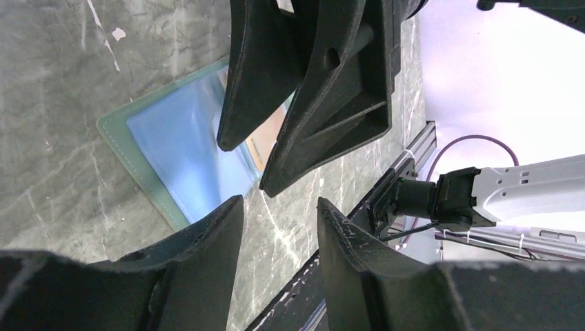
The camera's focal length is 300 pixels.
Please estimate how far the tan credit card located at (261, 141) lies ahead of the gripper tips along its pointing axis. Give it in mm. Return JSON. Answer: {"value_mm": 107}
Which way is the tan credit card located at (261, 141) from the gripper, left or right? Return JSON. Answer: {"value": "left"}
